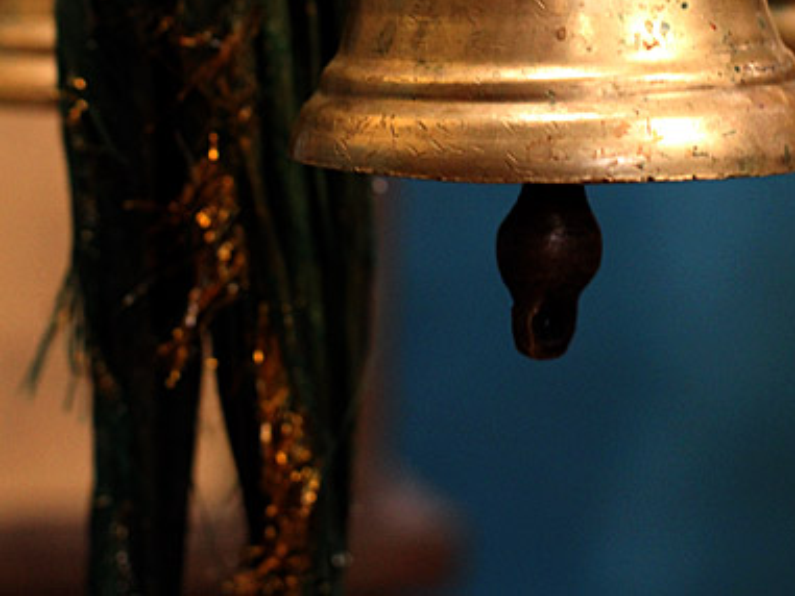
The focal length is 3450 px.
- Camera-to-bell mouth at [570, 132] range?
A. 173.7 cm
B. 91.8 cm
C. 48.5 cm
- C. 48.5 cm
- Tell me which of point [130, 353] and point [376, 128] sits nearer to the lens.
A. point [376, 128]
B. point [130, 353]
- A. point [376, 128]
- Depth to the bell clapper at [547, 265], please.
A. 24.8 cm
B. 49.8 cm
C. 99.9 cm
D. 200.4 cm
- B. 49.8 cm
